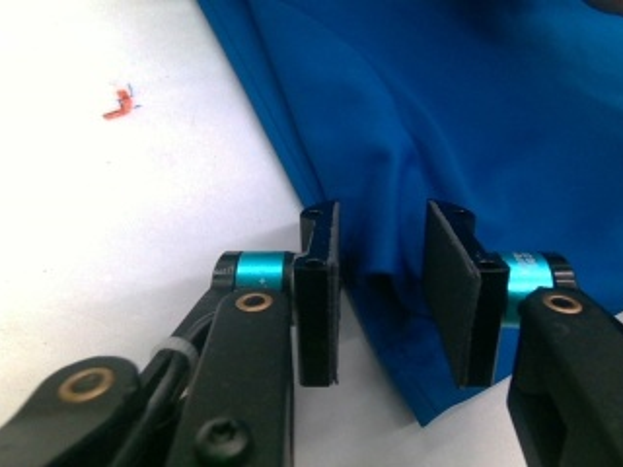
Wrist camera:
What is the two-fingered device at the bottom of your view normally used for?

It is normally used for gripping and holding objects.

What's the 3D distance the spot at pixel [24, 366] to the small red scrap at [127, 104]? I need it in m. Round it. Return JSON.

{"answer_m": 0.08}

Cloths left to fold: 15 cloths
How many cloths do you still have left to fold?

I have 15 cloths left to fold.

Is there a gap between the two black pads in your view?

Yes, the two black pads are spread apart.

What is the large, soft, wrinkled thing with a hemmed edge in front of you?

A piece of blue fabric

